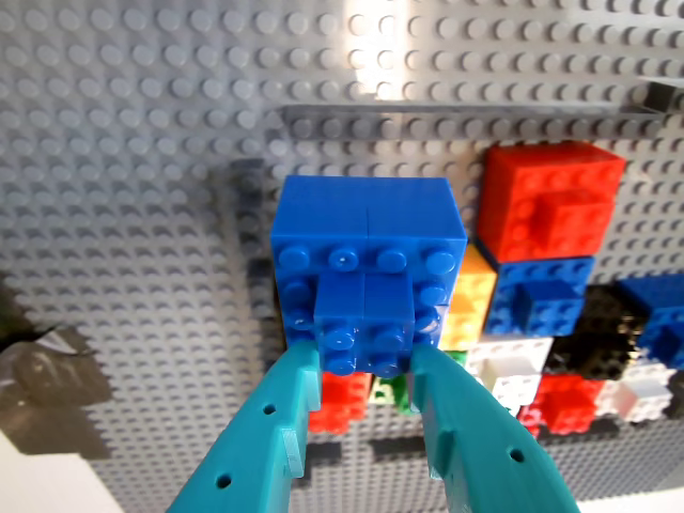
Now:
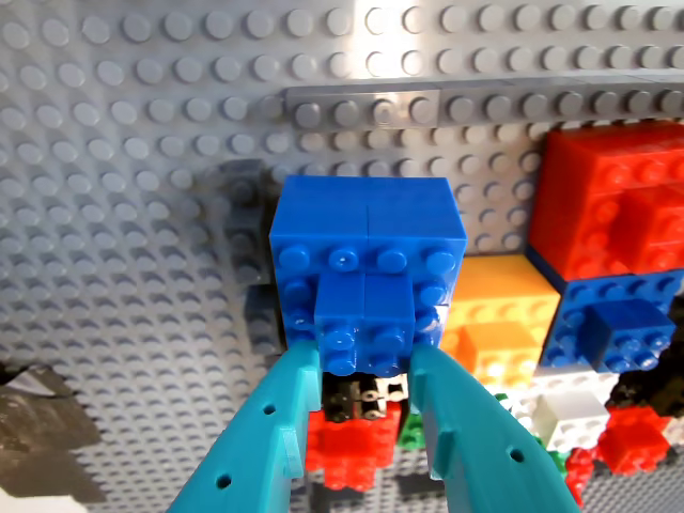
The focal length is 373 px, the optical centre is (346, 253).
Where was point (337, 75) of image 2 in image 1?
[325, 97]
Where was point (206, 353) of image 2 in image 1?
[209, 319]
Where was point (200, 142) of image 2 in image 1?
[216, 144]
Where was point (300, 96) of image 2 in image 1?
[297, 113]
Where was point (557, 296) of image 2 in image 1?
[494, 275]
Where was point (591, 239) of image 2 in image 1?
[516, 230]
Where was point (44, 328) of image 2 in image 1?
[72, 292]
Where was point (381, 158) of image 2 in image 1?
[358, 162]
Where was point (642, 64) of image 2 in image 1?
[561, 98]
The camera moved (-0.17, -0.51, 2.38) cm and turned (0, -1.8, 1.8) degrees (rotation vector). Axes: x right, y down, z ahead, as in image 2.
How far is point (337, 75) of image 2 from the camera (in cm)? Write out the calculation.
Same point in image 1: (325, 97)
Lens distortion: small
Without the rotation = (325, 97) rotated by (0, 1.8, -1.8) degrees = (332, 98)
Parallax in y = 98 − 75 = 23 px
Pixels from centre = 98 − 253 = -155 px
Depth = (focal length × move down − pixels from centre × move ahead) / parallax = (373 × (-0.51) − (-155) × 2.38) / 23 = (-190.23 − (-368.9)) / 23 = 178.67 / 23 = 7.8 cm
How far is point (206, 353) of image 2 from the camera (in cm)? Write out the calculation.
Same point in image 1: (209, 319)
Lens distortion: small
Without the rotation = (209, 319) rotated by (0, 1.8, -1.8) degrees = (224, 322)
Parallax in y = 322 − 353 = -31 px
Pixels from centre = 322 − 253 = 69 px
Depth = (focal length × move down − pixels from centre × move ahead) / parallax = (373 × (-0.51) − 69 × 2.38) / (-31) = (-190.23 − 164.22) / (-31) = -354.45 / (-31) = 11.4 cm
